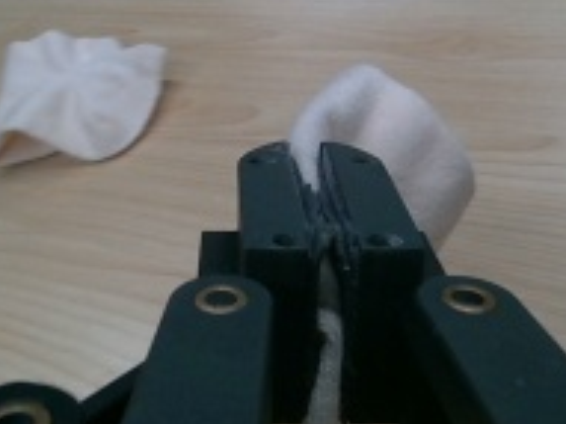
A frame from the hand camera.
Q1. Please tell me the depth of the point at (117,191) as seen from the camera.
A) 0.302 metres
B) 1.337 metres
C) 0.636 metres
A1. A

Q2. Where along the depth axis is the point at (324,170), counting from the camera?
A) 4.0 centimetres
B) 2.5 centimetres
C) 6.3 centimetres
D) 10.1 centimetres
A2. D

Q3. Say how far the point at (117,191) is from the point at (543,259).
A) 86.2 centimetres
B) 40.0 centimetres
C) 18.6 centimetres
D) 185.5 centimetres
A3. C

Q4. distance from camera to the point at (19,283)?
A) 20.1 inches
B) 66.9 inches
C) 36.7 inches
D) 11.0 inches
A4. D

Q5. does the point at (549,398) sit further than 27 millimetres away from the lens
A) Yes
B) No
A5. A

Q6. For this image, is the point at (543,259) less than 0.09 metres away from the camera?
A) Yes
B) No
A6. B

